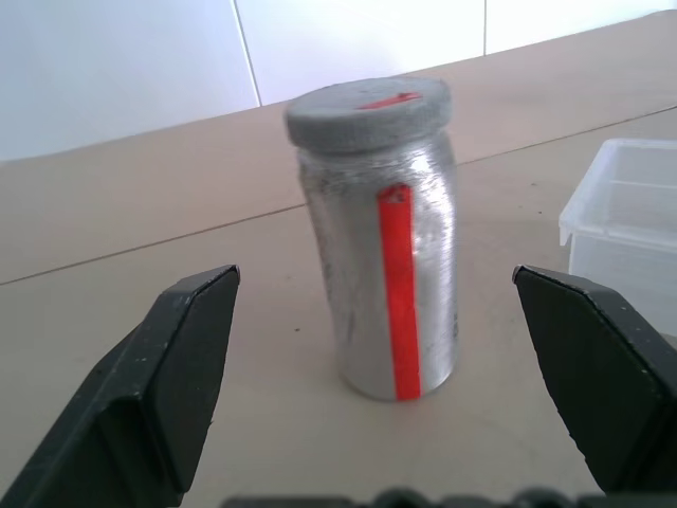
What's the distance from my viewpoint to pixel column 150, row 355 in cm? 6.4 cm
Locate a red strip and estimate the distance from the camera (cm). column 399, row 288, 14.3 cm
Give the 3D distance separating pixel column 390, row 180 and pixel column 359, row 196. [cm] 1.1 cm
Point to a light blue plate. not in the image
